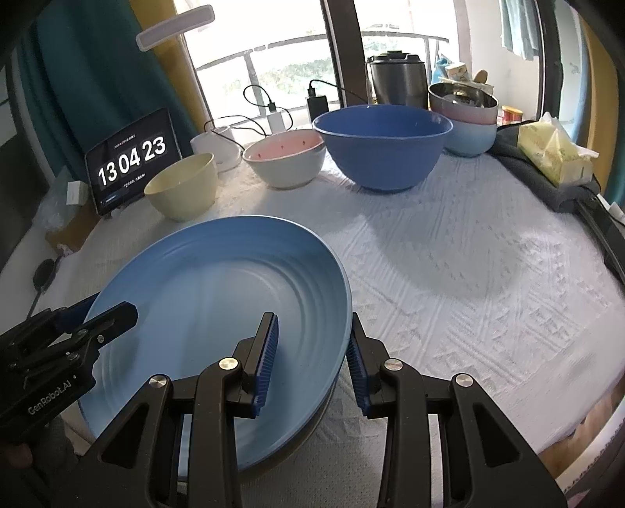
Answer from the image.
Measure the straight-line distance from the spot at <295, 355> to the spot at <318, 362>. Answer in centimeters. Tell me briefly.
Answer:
Roughly 1.7 centimetres in a straight line.
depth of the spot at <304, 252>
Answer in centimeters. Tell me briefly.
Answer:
16.0 centimetres, roughly.
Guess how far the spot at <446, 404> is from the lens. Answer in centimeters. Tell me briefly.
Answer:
Approximately 6.2 centimetres.
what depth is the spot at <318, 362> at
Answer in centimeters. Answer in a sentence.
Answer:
It's 11.1 centimetres away.
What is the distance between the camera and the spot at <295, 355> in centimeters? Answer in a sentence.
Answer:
I'd estimate 12.3 centimetres.
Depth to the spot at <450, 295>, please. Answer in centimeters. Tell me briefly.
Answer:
16.3 centimetres.
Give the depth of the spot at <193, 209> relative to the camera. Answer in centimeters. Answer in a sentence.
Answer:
The spot at <193, 209> sits about 30.3 centimetres away.
